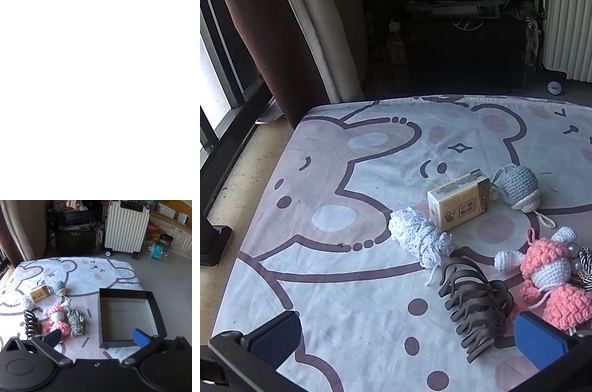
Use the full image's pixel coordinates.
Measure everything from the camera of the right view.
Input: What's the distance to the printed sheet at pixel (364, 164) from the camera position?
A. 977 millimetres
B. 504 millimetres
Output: B
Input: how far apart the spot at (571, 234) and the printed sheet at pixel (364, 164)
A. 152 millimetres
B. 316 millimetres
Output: B
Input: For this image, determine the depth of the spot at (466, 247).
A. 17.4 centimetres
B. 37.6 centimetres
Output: B
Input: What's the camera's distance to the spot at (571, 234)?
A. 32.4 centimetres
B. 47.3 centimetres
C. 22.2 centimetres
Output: A
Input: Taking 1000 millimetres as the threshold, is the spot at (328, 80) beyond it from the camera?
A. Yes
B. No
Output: B
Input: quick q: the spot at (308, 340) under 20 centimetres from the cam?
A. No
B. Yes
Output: A
